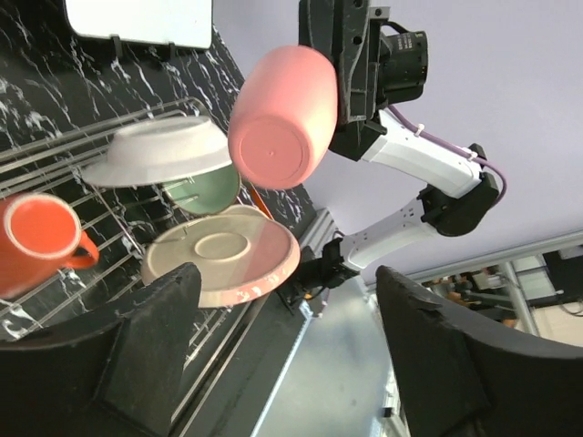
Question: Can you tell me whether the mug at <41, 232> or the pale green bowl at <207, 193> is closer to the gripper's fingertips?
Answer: mug

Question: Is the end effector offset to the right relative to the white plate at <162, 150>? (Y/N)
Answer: Y

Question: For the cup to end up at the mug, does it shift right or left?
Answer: left

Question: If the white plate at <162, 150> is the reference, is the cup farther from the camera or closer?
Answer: closer

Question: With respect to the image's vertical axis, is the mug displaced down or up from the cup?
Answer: down

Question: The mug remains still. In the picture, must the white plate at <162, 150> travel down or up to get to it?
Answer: down

